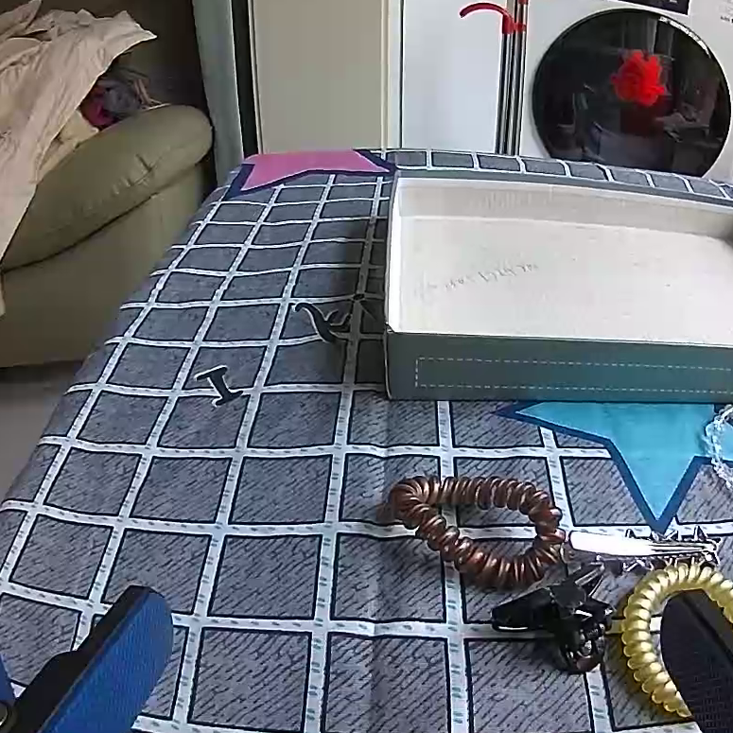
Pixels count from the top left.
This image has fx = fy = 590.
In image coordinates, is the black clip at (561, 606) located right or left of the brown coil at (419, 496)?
right
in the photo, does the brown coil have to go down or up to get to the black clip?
down
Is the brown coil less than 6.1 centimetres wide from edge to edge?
yep
